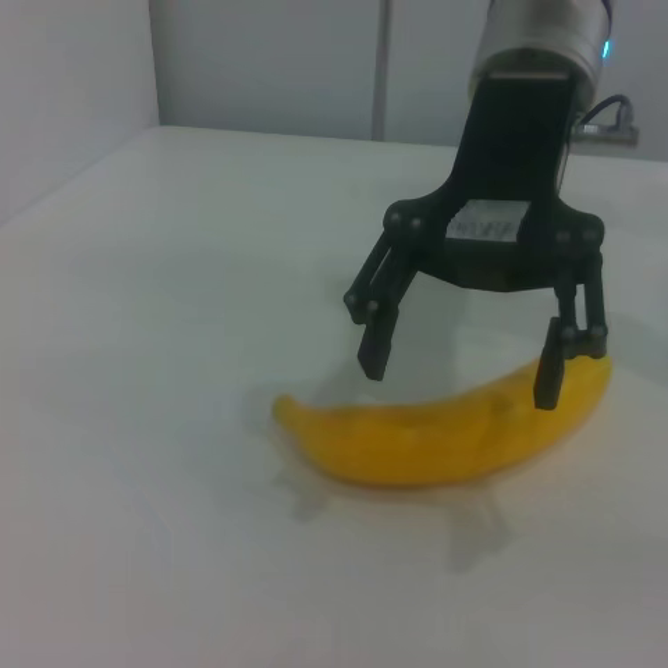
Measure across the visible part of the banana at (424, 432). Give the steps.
Physical size ≈ 15.6 cm
Edges: (299, 450), (596, 408)
Apparent size = √((596 − 299)² + (450 − 408)²) = 300 px
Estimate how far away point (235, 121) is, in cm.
87.6
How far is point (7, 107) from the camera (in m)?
0.641
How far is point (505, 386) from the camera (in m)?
0.409
